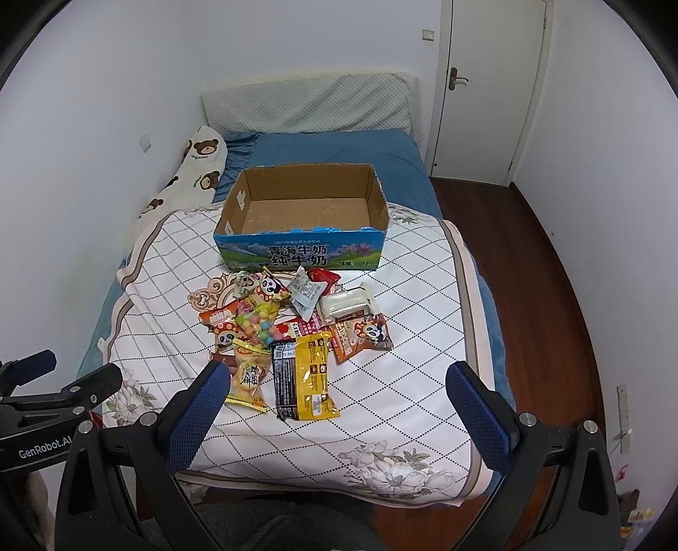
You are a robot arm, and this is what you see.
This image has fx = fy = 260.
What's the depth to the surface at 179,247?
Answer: 55.5cm, roughly.
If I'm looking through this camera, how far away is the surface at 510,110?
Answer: The depth is 127.2cm.
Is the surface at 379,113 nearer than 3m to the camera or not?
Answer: Yep.
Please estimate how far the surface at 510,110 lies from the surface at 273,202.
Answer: 187.3cm
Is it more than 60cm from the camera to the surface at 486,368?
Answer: Nope.
